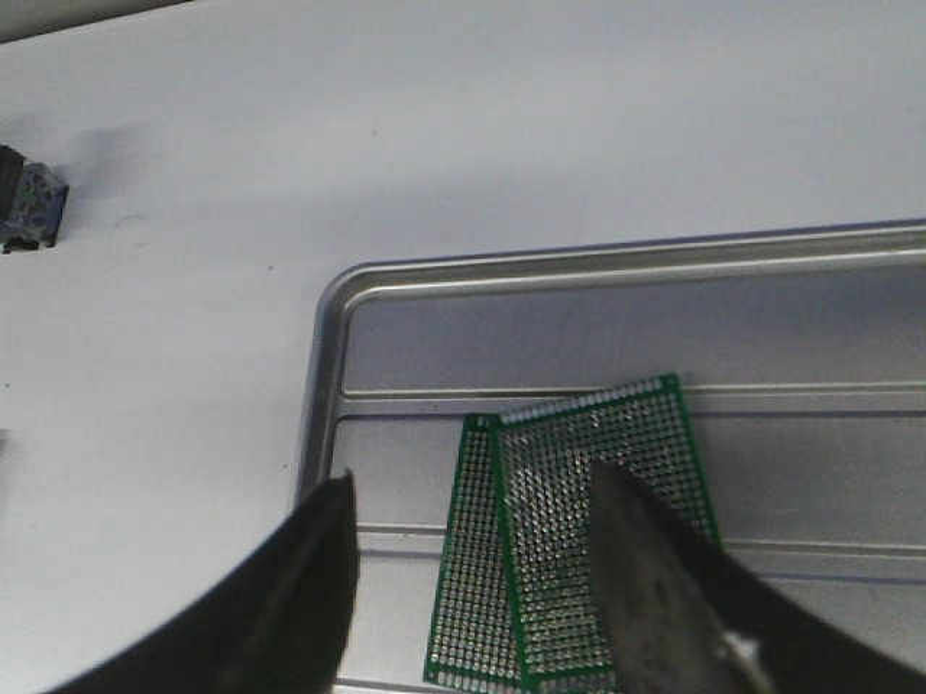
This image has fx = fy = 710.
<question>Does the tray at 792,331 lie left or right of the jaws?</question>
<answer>Easy: right.</answer>
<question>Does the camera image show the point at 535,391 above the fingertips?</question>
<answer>Yes.</answer>
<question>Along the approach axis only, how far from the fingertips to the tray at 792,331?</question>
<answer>I'd say 10.6 centimeters.</answer>
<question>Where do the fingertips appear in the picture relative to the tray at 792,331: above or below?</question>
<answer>In the picture, the fingertips are below the tray at 792,331.</answer>
